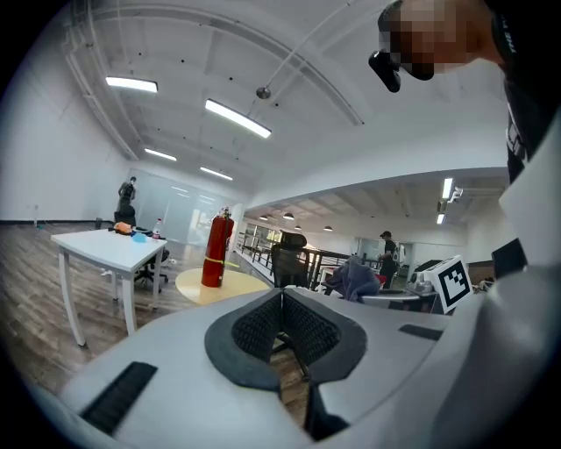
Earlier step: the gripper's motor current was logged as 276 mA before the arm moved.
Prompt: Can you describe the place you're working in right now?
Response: I'm in a large indoor space with white walls, a high ceiling and long bright lights. There are tables, chairs and a black-and-white square marker around me, and a red cylinder stands on a round table ahead. A few people are around, including one close by at the upper right whose face is blurred out.

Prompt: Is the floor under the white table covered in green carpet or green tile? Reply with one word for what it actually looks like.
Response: Wood

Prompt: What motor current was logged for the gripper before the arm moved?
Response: 276 mA

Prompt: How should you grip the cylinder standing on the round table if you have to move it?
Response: Grip its body firmly and keep it upright, staying clear of the valve and handle at the top.

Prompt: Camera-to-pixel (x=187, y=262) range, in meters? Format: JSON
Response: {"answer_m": 2.80}

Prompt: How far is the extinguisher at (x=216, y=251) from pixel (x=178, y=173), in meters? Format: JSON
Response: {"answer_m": 5.96}

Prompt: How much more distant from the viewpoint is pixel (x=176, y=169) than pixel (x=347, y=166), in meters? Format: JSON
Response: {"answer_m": 2.35}

